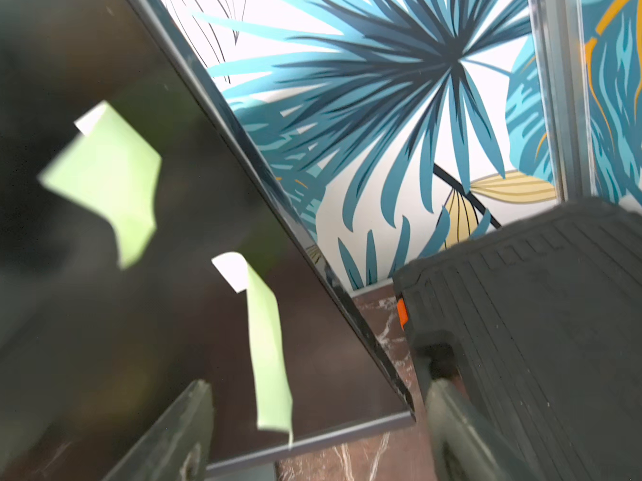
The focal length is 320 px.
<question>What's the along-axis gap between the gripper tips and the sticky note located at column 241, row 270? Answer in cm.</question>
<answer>roughly 4.7 centimeters</answer>
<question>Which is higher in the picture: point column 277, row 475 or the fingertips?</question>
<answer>the fingertips</answer>
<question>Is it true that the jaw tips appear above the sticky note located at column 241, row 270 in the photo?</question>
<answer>no</answer>
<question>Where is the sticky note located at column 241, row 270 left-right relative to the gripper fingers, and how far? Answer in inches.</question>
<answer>left 1.3 inches</answer>
